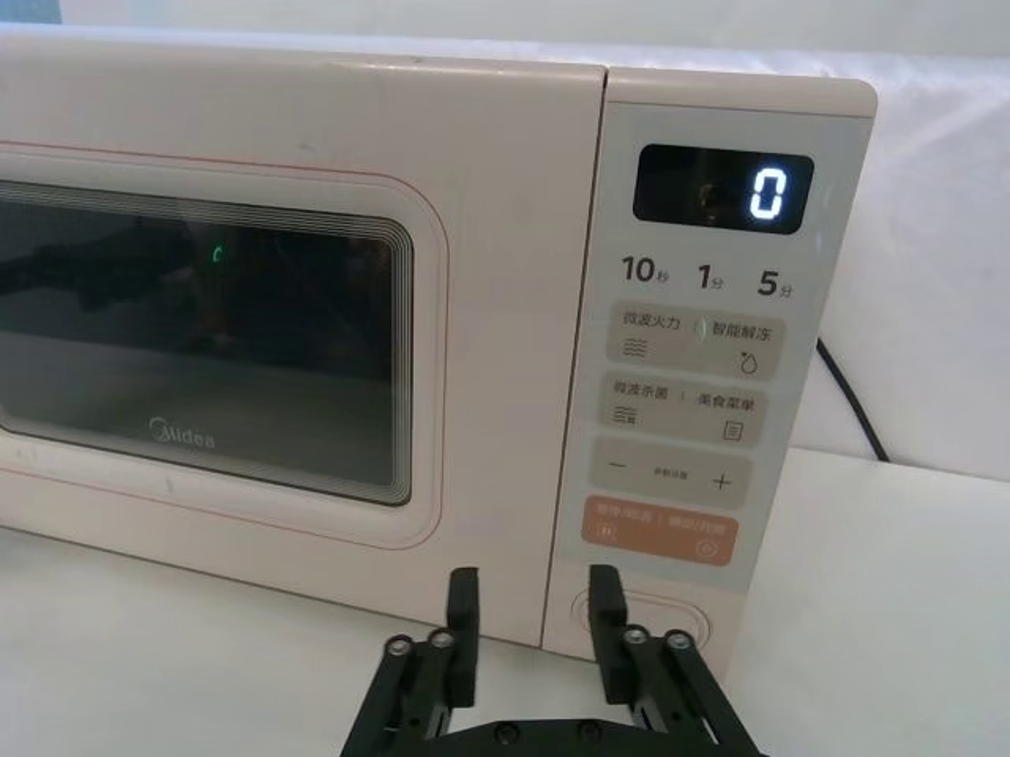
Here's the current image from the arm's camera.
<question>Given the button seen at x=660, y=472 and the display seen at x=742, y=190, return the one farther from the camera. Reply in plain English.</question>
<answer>Comparing how far the button seen at x=660, y=472 and the display seen at x=742, y=190 are from the camera, the farther is the button.</answer>
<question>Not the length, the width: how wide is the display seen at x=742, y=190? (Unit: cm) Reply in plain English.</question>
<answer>The real-world width of the display seen at x=742, y=190 is close to 2.3 centimeters.</answer>
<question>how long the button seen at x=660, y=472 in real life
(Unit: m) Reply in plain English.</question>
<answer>The longest visible dimension of the button seen at x=660, y=472 is 0.057 meters.</answer>
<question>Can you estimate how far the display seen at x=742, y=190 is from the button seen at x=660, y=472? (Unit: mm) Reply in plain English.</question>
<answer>The estimated distance from the display seen at x=742, y=190 to the button seen at x=660, y=472 is 103 millimeters.</answer>
